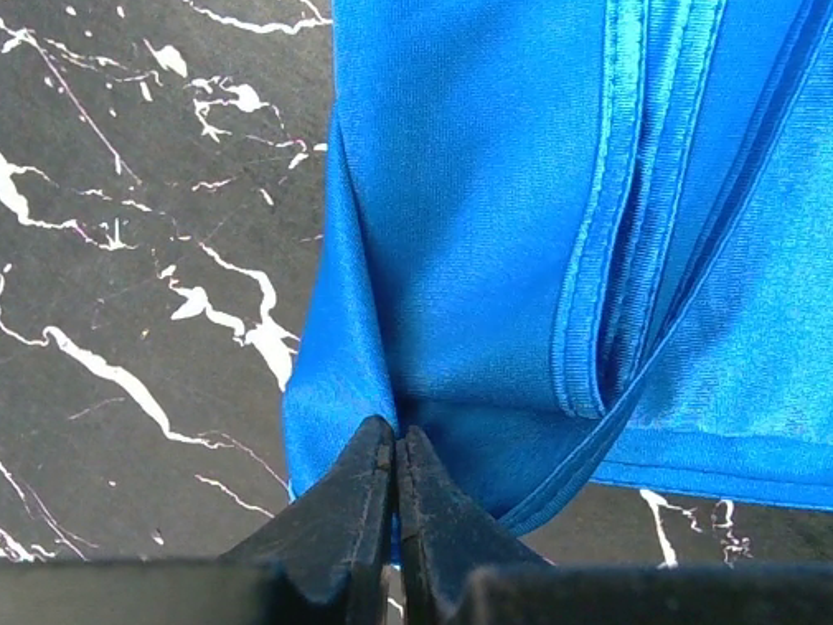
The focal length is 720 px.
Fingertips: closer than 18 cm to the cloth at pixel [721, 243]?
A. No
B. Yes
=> B.
